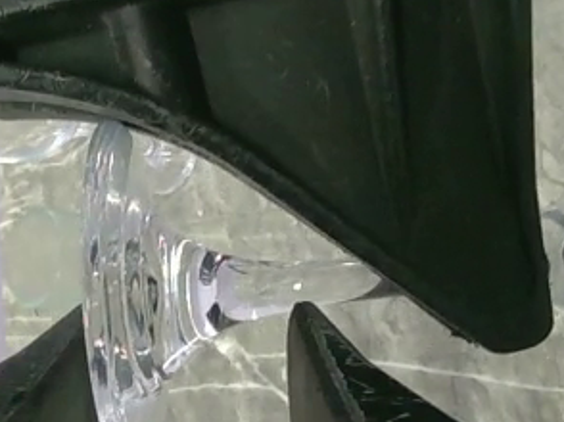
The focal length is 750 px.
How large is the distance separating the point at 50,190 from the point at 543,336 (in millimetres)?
605

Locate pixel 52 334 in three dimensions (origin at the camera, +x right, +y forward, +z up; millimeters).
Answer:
(-37, 118, -20)

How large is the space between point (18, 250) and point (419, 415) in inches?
26.39

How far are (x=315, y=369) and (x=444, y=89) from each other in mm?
55

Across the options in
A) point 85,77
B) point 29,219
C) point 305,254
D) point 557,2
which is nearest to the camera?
point 85,77

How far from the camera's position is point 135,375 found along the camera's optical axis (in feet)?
0.447

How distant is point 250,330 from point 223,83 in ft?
1.290

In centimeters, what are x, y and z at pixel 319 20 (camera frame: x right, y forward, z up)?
(0.6, 12.6, 3.2)

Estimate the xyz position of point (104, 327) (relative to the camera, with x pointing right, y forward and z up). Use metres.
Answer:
(-0.031, 0.129, -0.020)

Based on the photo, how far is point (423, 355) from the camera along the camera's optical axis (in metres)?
0.424

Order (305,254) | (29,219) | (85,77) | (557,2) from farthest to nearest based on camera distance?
1. (29,219)
2. (305,254)
3. (557,2)
4. (85,77)

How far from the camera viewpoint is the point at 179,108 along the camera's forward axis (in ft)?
0.398

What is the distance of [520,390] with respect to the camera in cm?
38.7

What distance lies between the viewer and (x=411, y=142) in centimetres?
13.3

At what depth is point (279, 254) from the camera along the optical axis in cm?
50.2

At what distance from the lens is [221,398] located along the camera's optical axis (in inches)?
20.14

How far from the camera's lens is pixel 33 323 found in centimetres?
66.7

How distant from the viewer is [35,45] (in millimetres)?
120

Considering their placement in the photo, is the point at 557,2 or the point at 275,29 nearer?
the point at 275,29

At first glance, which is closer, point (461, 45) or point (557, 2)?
point (461, 45)

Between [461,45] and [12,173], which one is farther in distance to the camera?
[12,173]

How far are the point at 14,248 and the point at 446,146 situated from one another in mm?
646

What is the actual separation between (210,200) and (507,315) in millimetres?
423
